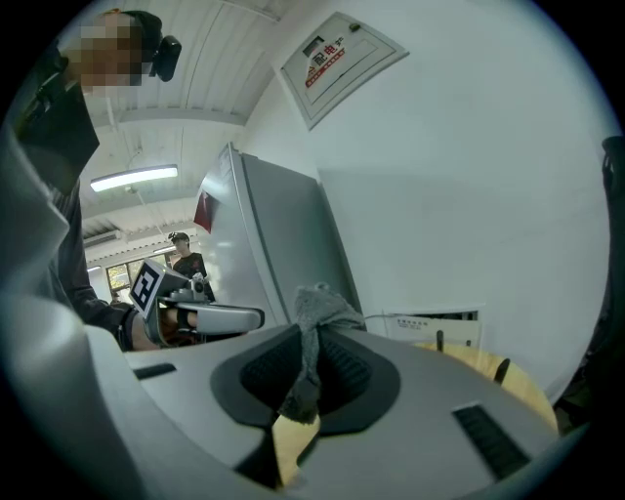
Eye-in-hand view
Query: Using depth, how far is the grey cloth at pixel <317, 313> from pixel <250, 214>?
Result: about 40.6 centimetres
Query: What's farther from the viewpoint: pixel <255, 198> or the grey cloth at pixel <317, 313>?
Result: pixel <255, 198>
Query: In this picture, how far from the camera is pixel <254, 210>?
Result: about 43.8 centimetres
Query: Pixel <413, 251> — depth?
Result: about 39.1 centimetres
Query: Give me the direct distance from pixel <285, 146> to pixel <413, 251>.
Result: about 109.4 centimetres
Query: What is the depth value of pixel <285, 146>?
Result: about 97.5 centimetres
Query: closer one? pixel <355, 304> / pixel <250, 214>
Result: pixel <250, 214>
